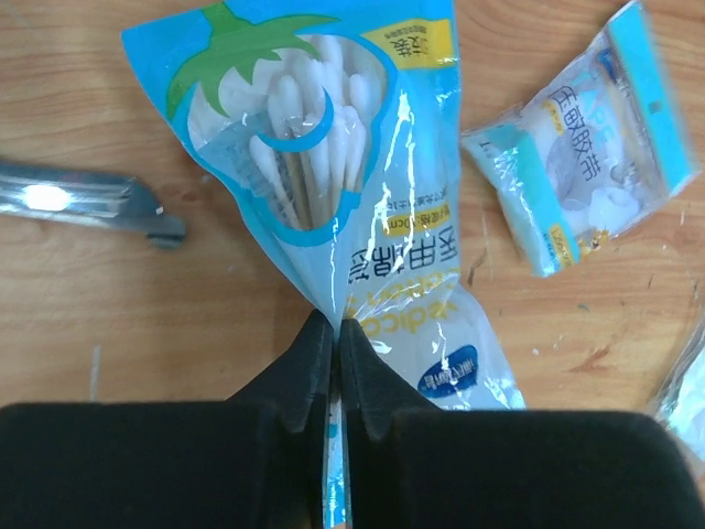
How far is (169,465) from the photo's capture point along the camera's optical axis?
0.03 meters

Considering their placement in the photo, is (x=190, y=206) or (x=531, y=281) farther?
(x=531, y=281)

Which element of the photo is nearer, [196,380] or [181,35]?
[181,35]

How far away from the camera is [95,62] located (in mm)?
123

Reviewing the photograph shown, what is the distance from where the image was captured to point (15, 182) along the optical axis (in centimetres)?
11.8

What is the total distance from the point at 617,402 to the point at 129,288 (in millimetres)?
226

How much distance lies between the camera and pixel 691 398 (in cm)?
23.9

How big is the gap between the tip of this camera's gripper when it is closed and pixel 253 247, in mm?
36

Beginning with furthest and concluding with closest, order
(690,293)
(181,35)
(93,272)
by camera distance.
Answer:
(690,293), (93,272), (181,35)

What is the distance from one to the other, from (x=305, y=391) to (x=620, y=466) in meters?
0.06

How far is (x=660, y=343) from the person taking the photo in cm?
23.7

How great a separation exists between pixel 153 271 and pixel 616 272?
0.631 feet

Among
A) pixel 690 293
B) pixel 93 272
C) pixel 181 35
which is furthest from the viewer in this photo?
pixel 690 293

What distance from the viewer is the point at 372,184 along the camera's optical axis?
0.423ft

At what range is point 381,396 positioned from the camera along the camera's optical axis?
85 mm

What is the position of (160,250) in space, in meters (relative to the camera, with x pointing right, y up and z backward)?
(-0.057, 0.004, -0.139)

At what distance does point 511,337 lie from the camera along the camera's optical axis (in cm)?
19.8

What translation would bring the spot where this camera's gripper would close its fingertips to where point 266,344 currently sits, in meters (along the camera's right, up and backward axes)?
(-0.023, -0.007, -0.009)

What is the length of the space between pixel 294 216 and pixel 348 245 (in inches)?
0.68

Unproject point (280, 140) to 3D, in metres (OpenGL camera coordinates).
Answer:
(-0.018, 0.030, -0.116)

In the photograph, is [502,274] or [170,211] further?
[502,274]

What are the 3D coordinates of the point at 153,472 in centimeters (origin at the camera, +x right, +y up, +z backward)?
(-1.3, -1.4, -3.1)

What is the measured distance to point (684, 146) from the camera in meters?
0.20

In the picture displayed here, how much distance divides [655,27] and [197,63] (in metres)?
0.19

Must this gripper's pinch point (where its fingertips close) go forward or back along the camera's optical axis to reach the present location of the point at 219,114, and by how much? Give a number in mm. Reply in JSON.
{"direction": "back", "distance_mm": 35}

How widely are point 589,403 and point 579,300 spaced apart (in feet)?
0.18

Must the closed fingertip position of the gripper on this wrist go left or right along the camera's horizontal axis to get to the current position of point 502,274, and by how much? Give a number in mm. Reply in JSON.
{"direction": "right", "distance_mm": 65}
